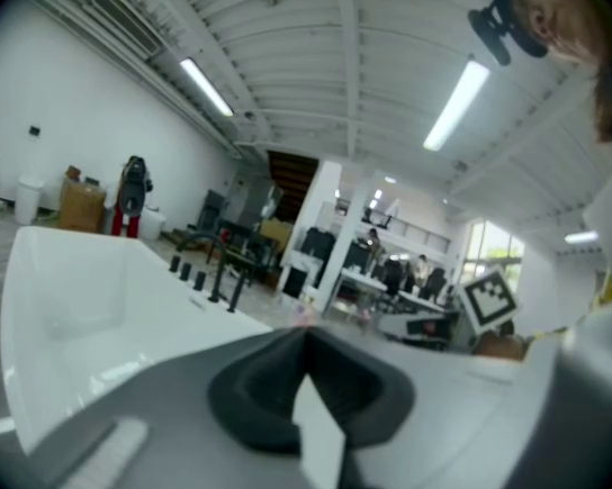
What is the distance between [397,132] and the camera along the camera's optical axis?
1824 mm

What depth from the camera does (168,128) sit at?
231.9cm

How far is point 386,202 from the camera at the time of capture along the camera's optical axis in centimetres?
642.5

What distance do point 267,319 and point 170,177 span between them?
3.44 m

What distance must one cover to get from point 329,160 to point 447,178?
2177 mm

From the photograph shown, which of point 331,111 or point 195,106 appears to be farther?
point 195,106

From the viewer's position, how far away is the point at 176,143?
8.592ft

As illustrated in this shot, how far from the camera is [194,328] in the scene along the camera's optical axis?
2.014 ft

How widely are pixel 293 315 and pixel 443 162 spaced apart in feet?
10.48

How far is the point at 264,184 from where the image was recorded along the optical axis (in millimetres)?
3400

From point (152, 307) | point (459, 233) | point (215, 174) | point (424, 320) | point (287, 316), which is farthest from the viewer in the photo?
point (459, 233)

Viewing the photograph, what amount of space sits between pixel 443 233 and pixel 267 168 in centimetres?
734.8

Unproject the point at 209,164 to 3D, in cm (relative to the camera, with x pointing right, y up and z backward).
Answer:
(-238.6, 198.9, -363.8)

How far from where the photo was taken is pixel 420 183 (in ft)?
8.32

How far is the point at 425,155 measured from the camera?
2128mm

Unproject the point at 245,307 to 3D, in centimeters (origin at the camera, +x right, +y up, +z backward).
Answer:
(-69.8, -73.6, -184.2)

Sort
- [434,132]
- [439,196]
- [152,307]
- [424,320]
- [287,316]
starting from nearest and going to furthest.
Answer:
[424,320] < [152,307] < [434,132] < [287,316] < [439,196]

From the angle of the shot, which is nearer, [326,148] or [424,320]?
[424,320]

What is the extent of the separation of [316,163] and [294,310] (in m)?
2.93

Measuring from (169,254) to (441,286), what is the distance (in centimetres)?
480.5

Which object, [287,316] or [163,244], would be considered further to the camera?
[163,244]

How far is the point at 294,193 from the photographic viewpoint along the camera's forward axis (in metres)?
4.33

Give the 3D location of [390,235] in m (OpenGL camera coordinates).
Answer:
(3.681, 0.386, -6.899)
